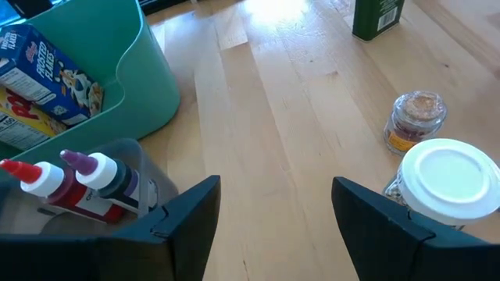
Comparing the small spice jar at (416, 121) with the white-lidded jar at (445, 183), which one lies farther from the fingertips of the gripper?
the small spice jar
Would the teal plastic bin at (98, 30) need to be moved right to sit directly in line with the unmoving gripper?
yes
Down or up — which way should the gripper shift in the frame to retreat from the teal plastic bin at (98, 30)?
down
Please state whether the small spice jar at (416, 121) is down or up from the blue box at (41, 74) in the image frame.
down
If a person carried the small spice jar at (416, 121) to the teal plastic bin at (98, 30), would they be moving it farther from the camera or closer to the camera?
farther
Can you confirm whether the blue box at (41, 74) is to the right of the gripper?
no
